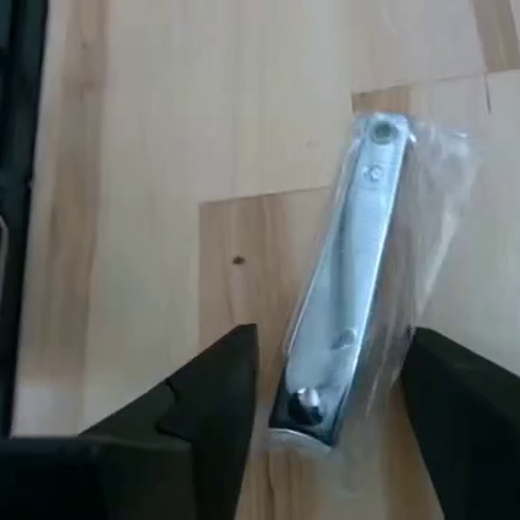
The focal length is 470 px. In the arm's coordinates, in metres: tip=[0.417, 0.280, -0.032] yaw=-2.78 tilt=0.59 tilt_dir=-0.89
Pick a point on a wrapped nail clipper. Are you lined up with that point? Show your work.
Wrapped nail clipper: pixel (347, 282)
Spot straight below the gripper: (332, 342)
Error right in the picture ≈ 0.006 m
Error up in the picture ≈ 0.011 m
Picture right, in the arm's axes = (cos(yaw), sin(yaw)) = (cos(-2.78), sin(-2.78)) = (-0.935, -0.354)
Picture up, in the arm's axes = (-sin(yaw), cos(yaw)) = (0.354, -0.935)
Move = error right * picture right + error up * picture up = 0.006 * (-0.935, -0.354) + 0.011 * (0.354, -0.935) = (-0.002, -0.012) m
Goal = tip + move = (0.417, 0.280) + (-0.002, -0.012) = (0.415, 0.268) m
Distance to move = sqrt((-0.002)^2 + (-0.012)^2) = 0.012 m
Lined up (within 0.02 m)? 0.012 < 0.02, so yes
